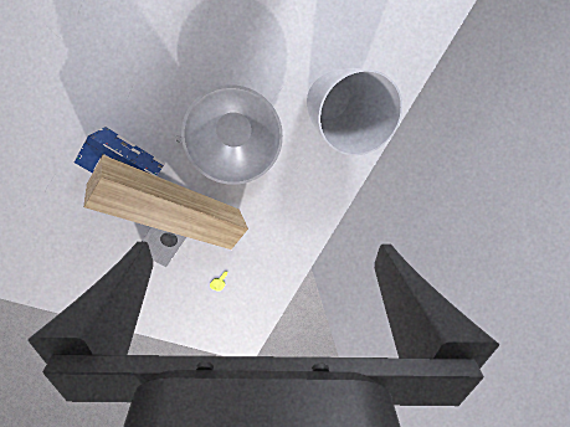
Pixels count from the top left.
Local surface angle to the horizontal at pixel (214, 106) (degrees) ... 45
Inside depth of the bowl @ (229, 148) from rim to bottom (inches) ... 1.8
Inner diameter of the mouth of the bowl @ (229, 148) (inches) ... 4.9
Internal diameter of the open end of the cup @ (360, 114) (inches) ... 3.2
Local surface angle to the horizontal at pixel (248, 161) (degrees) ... 47
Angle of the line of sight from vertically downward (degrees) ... 29
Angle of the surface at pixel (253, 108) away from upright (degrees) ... 45
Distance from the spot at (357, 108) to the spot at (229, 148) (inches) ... 7.4
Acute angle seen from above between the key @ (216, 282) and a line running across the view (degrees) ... 55
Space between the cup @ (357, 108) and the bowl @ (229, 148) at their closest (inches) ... 1.4
